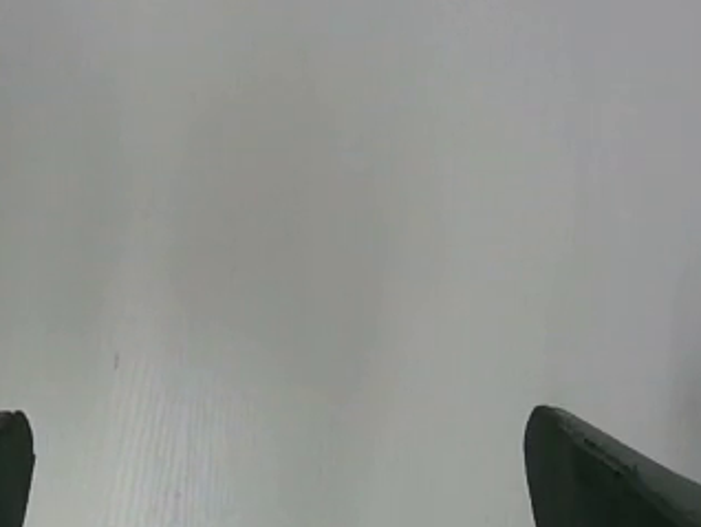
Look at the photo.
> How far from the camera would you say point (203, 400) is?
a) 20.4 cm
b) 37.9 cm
b) 37.9 cm
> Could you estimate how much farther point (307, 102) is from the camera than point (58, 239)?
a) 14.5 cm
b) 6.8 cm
b) 6.8 cm
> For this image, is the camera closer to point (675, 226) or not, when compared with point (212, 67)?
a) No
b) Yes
a) No
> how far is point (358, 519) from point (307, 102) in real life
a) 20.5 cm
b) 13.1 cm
a) 20.5 cm
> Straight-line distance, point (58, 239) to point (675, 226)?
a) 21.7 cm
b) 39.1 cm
b) 39.1 cm
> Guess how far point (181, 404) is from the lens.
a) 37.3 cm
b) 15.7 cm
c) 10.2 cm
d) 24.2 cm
a) 37.3 cm
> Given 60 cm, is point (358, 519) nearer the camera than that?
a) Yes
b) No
a) Yes
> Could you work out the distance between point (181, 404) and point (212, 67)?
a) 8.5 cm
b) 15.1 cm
b) 15.1 cm
